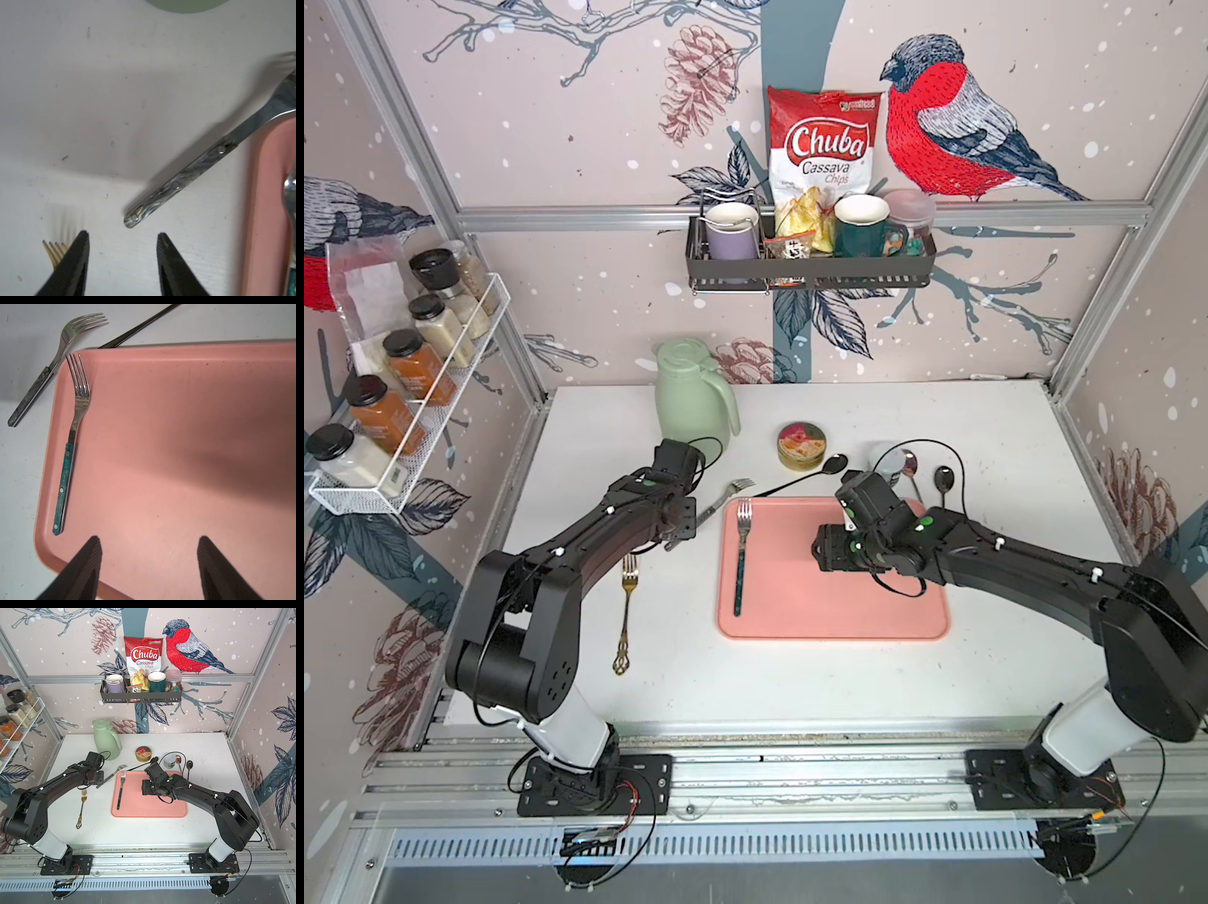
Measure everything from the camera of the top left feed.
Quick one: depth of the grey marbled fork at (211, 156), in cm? It's roughly 15 cm from the lens.
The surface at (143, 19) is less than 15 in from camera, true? Yes
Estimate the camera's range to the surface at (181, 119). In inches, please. Somewhere near 6 in.
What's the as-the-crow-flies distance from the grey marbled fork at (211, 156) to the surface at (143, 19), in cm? I'd say 14 cm.
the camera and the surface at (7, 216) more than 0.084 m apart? Yes
